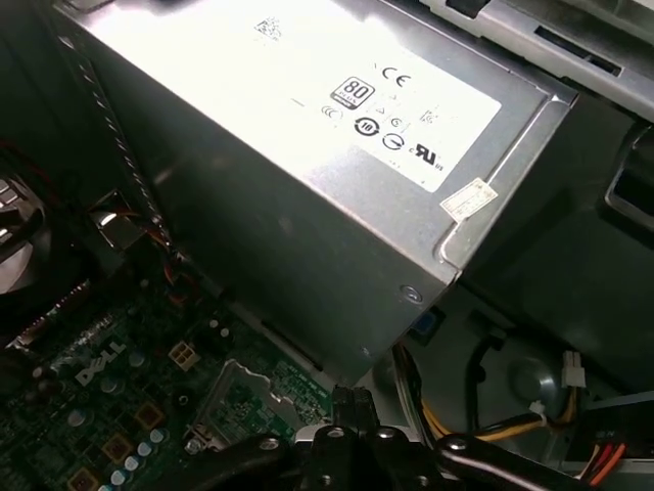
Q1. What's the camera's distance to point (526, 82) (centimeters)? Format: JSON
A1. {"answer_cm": 12.4}

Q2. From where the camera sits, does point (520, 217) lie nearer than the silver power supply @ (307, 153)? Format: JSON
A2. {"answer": false}

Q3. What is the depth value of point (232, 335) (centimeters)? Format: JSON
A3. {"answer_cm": 21.9}

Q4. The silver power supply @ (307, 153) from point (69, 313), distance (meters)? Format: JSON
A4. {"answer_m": 0.185}

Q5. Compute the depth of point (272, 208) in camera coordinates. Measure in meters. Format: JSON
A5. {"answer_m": 0.120}

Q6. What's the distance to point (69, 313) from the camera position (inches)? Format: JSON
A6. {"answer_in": 8.5}

